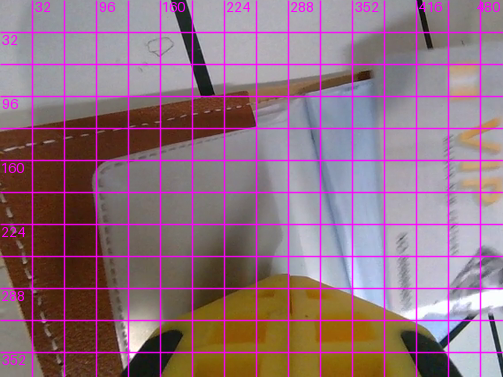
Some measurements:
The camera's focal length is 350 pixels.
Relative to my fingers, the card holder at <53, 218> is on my left.
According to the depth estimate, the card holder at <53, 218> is 7.1 cm from the camera.
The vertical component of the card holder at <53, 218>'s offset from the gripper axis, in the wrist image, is 3.2 cm up.
